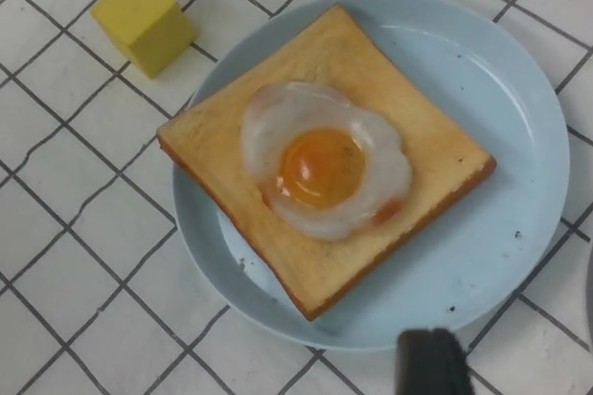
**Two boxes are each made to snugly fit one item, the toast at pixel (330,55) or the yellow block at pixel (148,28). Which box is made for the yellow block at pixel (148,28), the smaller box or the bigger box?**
the smaller box

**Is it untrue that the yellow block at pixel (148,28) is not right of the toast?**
no

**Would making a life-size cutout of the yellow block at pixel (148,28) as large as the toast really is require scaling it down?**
no

